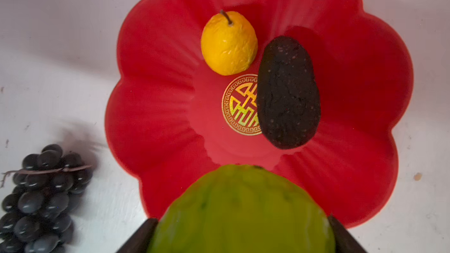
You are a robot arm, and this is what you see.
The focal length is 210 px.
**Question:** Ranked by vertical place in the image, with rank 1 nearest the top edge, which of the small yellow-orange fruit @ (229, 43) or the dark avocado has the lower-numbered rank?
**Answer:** the small yellow-orange fruit

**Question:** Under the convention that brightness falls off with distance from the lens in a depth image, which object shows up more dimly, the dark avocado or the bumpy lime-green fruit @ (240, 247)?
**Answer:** the dark avocado

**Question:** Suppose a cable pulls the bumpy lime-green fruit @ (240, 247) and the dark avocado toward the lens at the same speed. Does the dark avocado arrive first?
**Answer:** no

